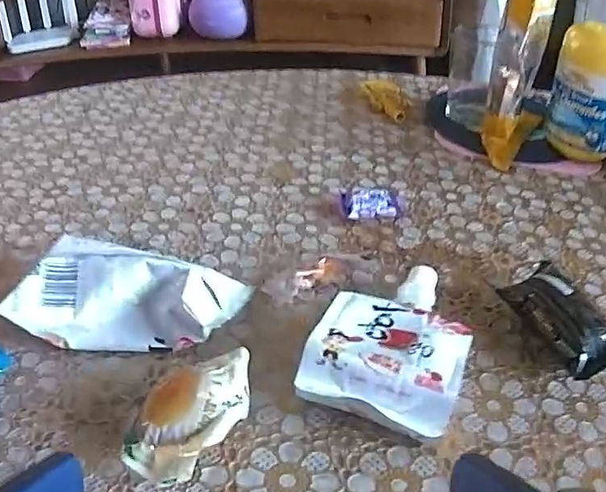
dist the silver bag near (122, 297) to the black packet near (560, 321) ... 8.9 inches
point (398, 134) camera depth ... 19.5 inches
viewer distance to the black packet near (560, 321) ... 11.5 inches
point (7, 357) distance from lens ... 11.5 inches
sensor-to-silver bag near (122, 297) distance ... 11.8 inches
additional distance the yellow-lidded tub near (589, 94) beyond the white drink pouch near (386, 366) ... 6.6 inches
